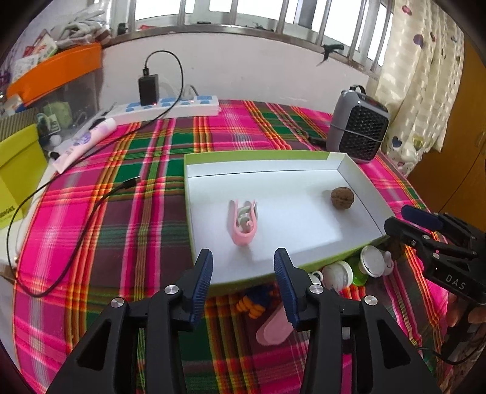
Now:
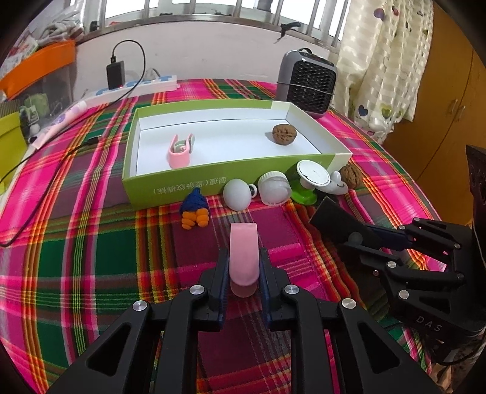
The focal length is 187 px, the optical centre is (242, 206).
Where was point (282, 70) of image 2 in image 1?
[337, 113]
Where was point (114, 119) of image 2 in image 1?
[151, 151]
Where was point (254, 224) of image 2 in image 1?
hidden
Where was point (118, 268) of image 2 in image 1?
[191, 356]
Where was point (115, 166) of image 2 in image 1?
[165, 230]
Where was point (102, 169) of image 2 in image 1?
[148, 231]
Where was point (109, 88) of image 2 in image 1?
[141, 103]
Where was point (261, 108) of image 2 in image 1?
[317, 160]
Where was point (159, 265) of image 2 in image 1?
[234, 354]
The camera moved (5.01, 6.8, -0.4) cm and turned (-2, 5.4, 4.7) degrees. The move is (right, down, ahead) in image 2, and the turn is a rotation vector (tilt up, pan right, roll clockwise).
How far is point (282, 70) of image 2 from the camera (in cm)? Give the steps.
In image 1: (337, 113)
Lens distortion: too large to triangulate
Depth by eye ≈ 26.6 cm
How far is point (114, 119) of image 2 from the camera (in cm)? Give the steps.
In image 1: (151, 151)
Lens distortion: too large to triangulate
Depth by eye ≈ 23.8 cm
